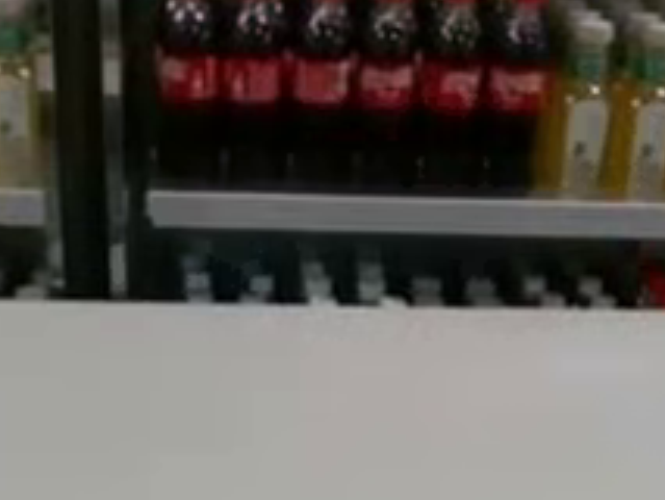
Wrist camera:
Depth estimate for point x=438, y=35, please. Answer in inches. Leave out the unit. 44.0
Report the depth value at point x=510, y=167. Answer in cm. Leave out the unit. 117.2
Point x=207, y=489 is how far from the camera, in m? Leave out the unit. 0.455
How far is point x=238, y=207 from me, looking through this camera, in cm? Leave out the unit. 112.0
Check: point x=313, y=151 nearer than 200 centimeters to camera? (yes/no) yes
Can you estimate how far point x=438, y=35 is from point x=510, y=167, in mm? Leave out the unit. 166
